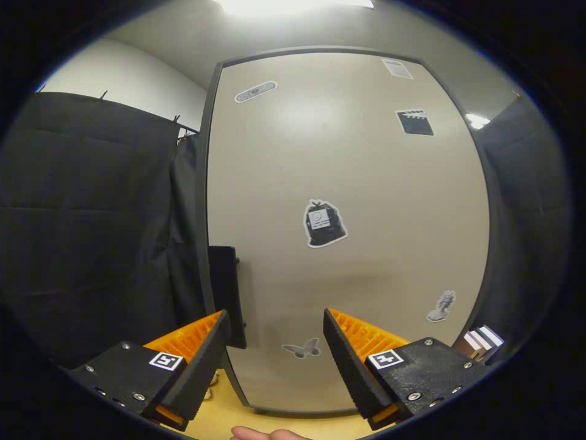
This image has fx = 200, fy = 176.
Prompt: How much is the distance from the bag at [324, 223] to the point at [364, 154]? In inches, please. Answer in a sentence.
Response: The distance from the bag at [324, 223] to the point at [364, 154] is 4 in.

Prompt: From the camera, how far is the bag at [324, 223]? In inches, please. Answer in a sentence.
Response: The z-distance from the camera to the bag at [324, 223] is 8 in.

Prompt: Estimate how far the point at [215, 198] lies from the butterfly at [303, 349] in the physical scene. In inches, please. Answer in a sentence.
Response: The real-world distance between the butterfly at [303, 349] and the point at [215, 198] is approximately 10 in.

